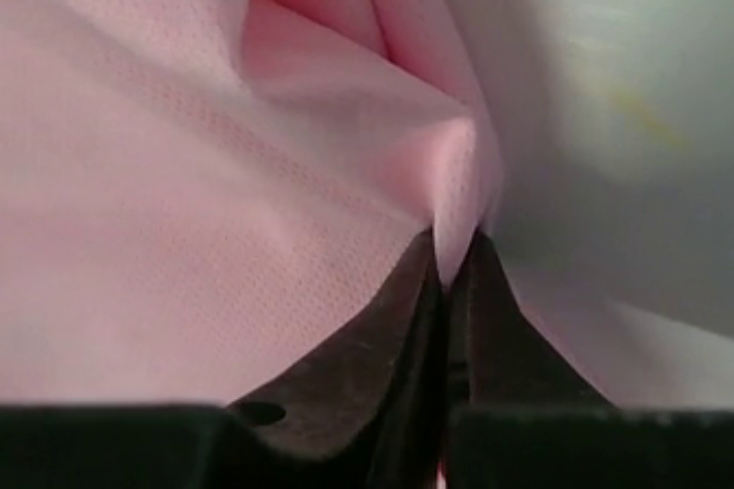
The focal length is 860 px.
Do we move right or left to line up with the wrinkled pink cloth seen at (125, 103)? left
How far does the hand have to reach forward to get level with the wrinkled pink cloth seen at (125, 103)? approx. 1.5 cm
